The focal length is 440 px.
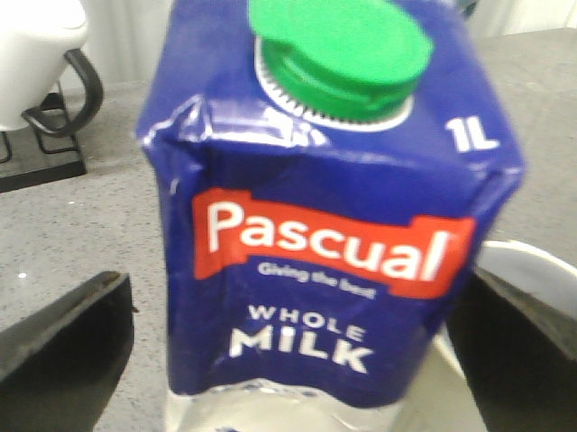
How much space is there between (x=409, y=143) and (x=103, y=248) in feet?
0.90

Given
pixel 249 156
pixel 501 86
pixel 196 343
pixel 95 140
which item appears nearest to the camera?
pixel 249 156

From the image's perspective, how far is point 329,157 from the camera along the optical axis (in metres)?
0.07

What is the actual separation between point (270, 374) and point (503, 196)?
0.205 ft

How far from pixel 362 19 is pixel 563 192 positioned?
42.2cm

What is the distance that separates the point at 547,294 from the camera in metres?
0.21

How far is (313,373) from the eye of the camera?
0.10 metres

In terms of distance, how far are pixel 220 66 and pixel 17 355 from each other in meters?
0.06

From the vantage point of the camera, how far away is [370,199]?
68mm

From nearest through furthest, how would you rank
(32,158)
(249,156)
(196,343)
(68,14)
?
(249,156), (196,343), (68,14), (32,158)

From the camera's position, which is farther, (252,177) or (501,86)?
(501,86)

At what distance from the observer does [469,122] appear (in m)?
0.07

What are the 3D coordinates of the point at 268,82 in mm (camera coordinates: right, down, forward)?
(-3, -18, 69)

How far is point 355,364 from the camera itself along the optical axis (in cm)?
9.2

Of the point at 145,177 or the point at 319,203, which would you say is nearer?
the point at 319,203

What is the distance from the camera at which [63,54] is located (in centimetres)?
29.7

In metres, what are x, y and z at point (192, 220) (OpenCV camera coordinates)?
(-0.016, 0.004, 0.072)

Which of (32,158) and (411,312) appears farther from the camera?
(32,158)

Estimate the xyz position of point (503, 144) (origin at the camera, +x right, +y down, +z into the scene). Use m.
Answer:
(0.033, -0.008, 0.070)

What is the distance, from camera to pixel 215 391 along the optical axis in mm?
103

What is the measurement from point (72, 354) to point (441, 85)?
0.262 feet

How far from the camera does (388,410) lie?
0.10 meters
